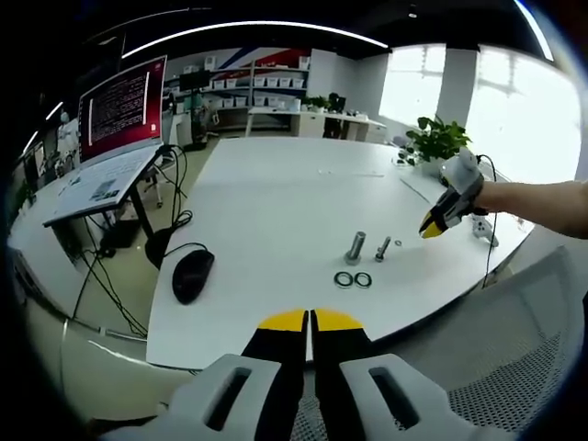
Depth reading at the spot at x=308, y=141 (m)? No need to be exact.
1.1 metres
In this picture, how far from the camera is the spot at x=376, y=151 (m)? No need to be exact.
1.1 metres
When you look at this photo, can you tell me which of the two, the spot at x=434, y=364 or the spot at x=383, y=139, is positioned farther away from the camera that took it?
the spot at x=383, y=139
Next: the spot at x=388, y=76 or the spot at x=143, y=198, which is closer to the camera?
the spot at x=143, y=198
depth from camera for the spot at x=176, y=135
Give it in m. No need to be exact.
3.0 metres
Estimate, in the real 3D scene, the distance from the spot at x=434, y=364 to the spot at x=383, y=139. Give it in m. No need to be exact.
3.5 metres
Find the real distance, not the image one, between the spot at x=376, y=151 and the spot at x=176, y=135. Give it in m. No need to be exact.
3.7 metres
